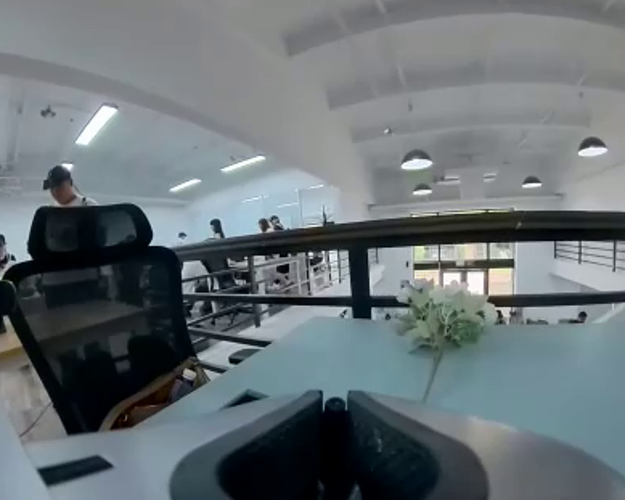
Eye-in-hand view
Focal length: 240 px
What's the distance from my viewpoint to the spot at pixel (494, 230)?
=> Roughly 53.4 centimeters
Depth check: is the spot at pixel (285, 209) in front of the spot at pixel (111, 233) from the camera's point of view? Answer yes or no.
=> No
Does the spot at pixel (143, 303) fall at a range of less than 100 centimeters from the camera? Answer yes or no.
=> Yes
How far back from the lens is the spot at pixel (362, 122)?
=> Roughly 499.2 centimeters
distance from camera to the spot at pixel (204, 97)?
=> Roughly 206.2 centimeters
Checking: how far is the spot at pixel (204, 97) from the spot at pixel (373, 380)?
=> Roughly 265.2 centimeters
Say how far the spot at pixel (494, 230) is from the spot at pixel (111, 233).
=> Roughly 108.7 centimeters
